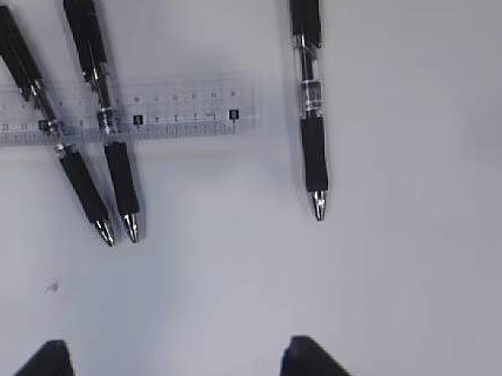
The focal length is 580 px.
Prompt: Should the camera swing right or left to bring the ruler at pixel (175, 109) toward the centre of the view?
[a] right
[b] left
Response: [b]

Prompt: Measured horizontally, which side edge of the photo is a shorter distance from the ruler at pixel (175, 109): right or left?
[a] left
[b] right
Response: [a]

